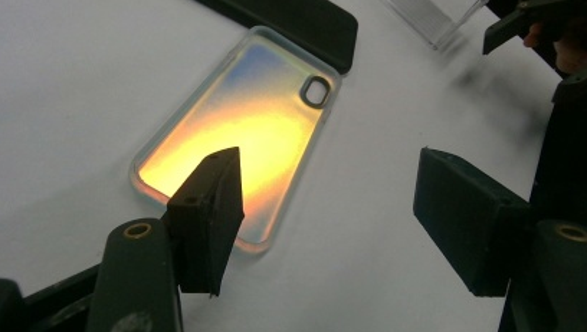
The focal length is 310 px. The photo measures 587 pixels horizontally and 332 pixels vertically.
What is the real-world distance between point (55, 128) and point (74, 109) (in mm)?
13

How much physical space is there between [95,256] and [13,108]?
0.253 feet

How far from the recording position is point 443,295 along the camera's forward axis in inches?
7.45

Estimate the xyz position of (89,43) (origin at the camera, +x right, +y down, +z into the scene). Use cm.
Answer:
(-11.0, -6.6, 16.9)

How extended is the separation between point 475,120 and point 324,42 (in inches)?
6.84

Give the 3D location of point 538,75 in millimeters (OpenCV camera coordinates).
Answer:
(340, -126, 424)

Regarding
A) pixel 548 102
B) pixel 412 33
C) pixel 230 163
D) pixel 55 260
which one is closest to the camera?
pixel 230 163

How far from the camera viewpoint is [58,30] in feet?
0.54

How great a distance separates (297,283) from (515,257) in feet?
0.34

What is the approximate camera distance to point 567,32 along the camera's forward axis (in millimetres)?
292

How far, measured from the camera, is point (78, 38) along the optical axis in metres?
0.17

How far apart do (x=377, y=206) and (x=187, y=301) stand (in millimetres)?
124

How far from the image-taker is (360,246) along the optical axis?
0.18 metres

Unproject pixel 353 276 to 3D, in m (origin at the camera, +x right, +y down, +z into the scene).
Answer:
(0.033, 0.061, 0.170)

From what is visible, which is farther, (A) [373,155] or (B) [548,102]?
(B) [548,102]

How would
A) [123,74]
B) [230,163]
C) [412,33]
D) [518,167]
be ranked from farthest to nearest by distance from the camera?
[412,33]
[518,167]
[123,74]
[230,163]

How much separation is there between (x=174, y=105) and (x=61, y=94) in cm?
5.1

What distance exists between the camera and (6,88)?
14.2 cm

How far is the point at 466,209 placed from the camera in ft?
0.26

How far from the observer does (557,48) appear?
0.32 m

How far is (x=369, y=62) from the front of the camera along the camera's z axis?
0.27 m

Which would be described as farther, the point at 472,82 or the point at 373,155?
the point at 472,82

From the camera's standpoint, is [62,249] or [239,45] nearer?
[62,249]
